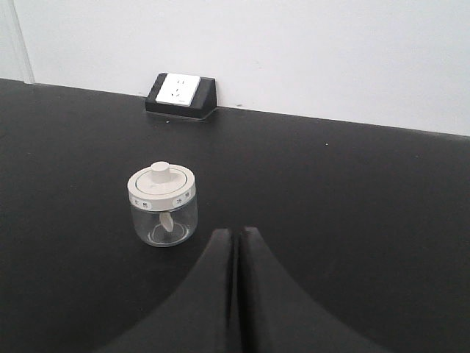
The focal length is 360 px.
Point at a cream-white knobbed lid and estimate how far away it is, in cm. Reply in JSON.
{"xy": [164, 187], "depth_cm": 42.2}
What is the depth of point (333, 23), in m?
0.71
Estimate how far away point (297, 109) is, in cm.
82.5
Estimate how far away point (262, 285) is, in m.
0.09
